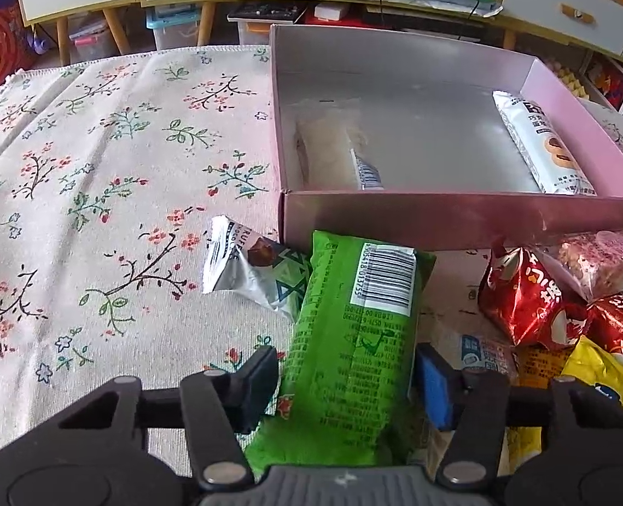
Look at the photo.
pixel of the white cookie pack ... (545, 145)
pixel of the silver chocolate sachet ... (249, 266)
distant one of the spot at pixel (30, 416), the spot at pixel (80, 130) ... The spot at pixel (80, 130)
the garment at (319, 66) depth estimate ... No garment in this image
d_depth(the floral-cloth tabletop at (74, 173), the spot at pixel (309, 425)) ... 4.8in
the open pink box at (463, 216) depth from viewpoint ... 7.6in
